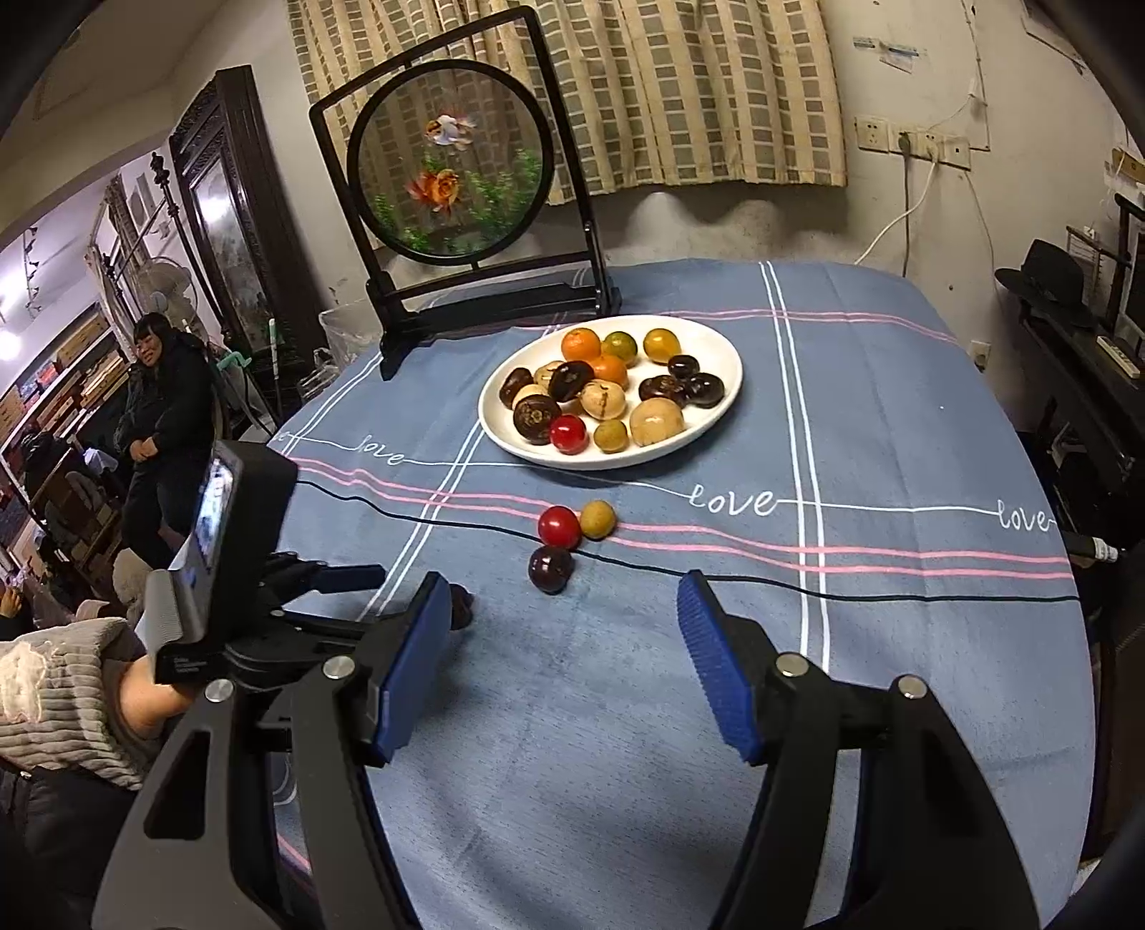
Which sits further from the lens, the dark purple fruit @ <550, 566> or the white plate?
the white plate
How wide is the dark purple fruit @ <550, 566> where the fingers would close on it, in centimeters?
2.9 centimeters
